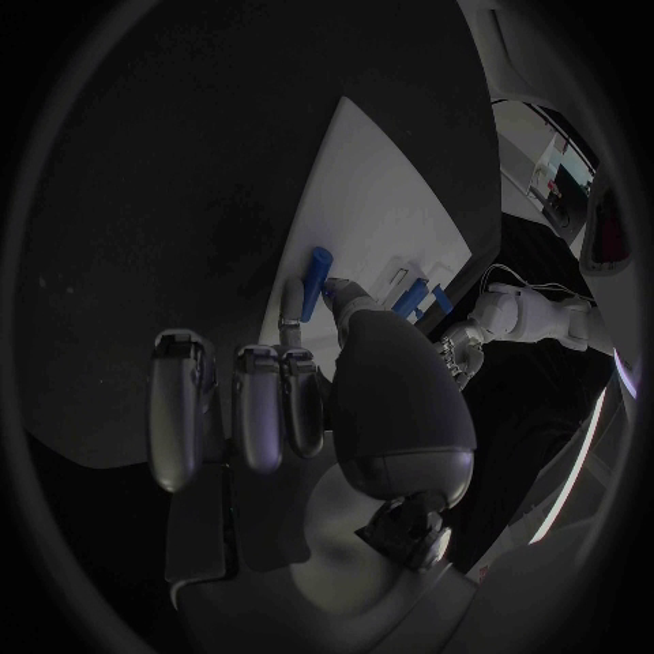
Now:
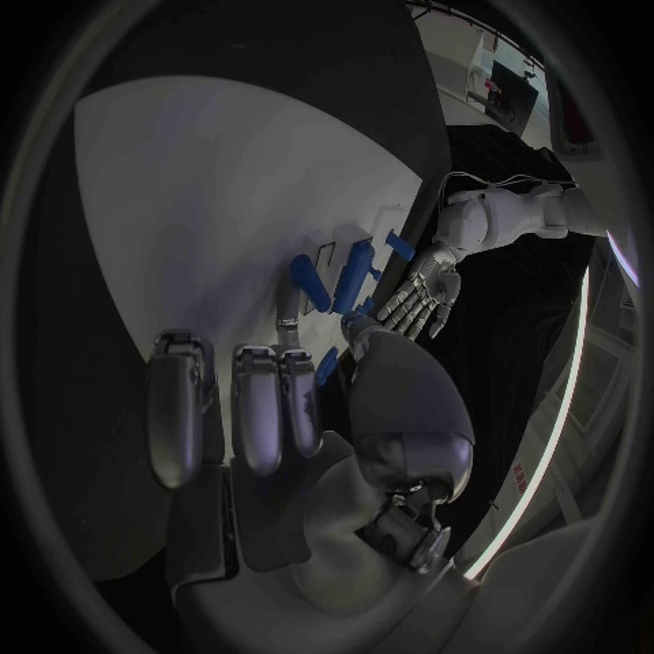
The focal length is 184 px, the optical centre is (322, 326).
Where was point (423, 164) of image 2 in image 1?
[475, 240]
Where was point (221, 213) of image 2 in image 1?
[364, 213]
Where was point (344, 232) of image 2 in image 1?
[411, 266]
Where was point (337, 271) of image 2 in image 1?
[399, 293]
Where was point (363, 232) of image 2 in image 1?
[422, 273]
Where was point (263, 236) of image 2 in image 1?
[374, 241]
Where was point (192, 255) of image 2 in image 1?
[340, 226]
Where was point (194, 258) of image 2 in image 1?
[340, 228]
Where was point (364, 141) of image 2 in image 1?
[443, 210]
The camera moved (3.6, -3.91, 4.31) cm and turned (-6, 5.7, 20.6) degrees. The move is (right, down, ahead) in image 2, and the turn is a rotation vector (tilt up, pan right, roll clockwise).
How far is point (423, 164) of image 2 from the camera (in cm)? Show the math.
Match in image 1: (475, 240)
Lens distortion: too large to triangulate
Depth: about 22.7 cm
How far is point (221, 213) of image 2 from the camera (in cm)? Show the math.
Match in image 1: (364, 213)
Lens distortion: too large to triangulate
Depth: about 6.7 cm
